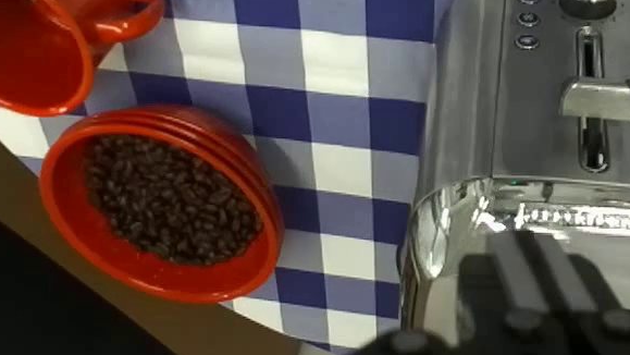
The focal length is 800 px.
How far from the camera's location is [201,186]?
1.804 feet

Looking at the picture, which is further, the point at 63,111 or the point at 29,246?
the point at 29,246

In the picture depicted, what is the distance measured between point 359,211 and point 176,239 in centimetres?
13.3

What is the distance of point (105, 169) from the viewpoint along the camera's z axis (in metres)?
0.563

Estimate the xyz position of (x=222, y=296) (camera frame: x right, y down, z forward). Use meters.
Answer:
(-0.066, 0.086, 0.576)

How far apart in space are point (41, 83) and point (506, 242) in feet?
1.280

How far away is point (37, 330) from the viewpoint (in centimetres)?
93.5

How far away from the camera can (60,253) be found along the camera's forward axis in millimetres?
1002

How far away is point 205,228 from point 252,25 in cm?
15.4

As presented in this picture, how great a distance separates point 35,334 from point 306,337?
1.302 ft

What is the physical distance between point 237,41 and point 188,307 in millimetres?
646

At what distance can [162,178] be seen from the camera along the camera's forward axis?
55.3 centimetres

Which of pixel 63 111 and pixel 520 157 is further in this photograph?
pixel 63 111

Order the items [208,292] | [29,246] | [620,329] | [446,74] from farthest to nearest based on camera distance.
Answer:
[29,246], [208,292], [446,74], [620,329]

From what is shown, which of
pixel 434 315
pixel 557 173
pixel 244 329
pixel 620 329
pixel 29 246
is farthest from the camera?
pixel 244 329

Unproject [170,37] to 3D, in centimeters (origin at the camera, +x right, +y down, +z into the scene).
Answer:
(-9.1, -8.9, 52.0)

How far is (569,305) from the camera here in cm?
13.5

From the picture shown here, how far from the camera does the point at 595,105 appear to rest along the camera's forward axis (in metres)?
0.310

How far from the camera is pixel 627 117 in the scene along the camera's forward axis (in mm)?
307

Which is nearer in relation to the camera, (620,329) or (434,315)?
(620,329)

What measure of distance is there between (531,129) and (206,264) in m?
0.320

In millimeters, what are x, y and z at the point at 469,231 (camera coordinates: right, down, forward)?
(63, 22, 320)

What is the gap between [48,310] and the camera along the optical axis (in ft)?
3.129
